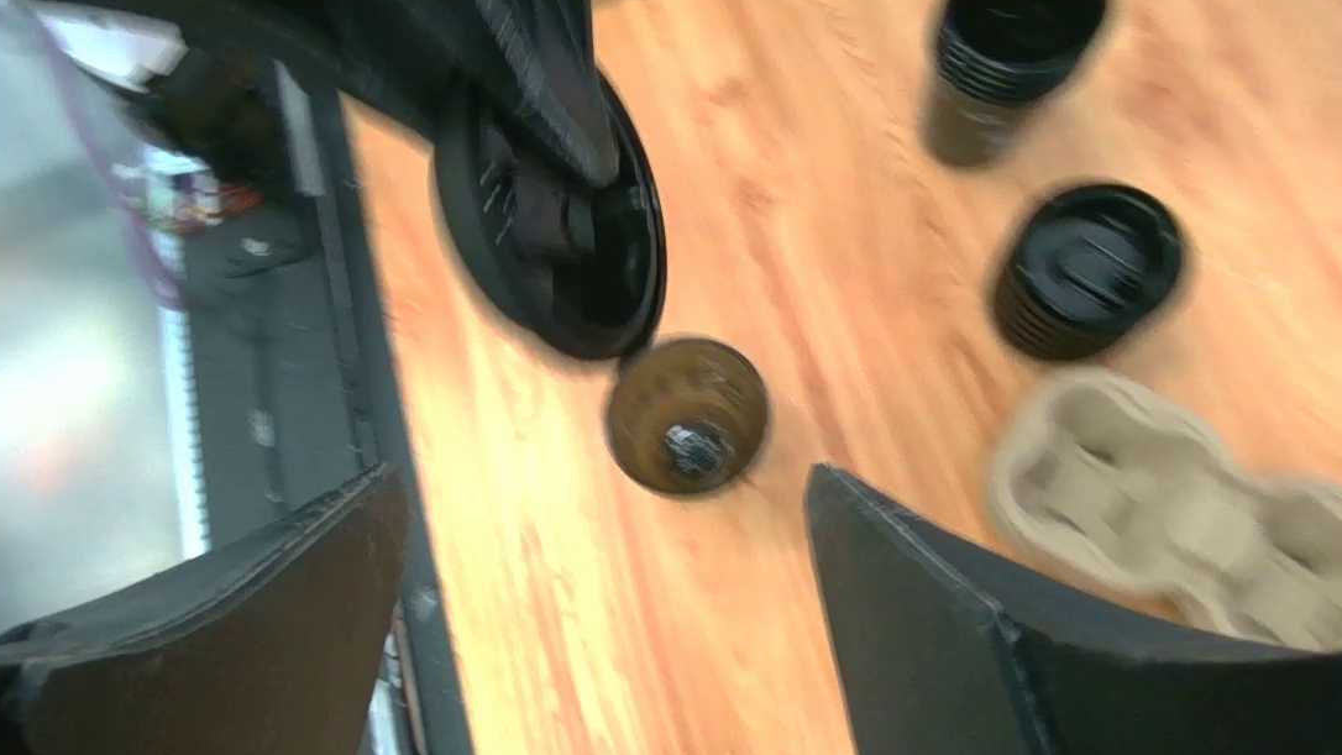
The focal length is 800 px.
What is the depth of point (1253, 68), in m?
0.531
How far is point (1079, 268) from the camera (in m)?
0.449
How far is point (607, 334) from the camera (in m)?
0.204
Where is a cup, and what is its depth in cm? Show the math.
Location: (1023, 15)
Endpoints: (942, 14), (1059, 85)
Size in pixels = √((1059 - 942)² + (85 - 14)²) = 137 px
Actual size ≈ 7.8 cm
Depth = focal length × actual size / size in pixels = 800 × 7.8 / 137 = 45.5 cm
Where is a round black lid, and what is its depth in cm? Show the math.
Location: (1100, 250)
Endpoints: (1054, 197), (1147, 314)
Size in pixels = √((1147 - 1054)² + (314 - 197)²) = 149 px
Actual size ≈ 8.2 cm
Depth = focal length × actual size / size in pixels = 800 × 8.2 / 149 = 44.0 cm
